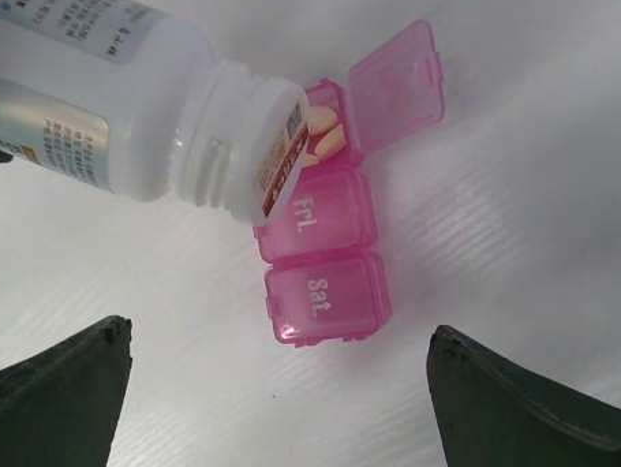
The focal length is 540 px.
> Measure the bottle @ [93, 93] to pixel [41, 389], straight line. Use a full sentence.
distance from the bottle @ [93, 93] to pixel [41, 389] is roughly 2.6 in
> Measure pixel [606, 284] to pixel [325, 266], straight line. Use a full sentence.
distance from pixel [606, 284] to pixel [325, 266] is roughly 3.4 in
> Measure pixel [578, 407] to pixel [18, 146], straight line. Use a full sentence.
distance from pixel [578, 407] to pixel [18, 146] is roughly 5.3 in
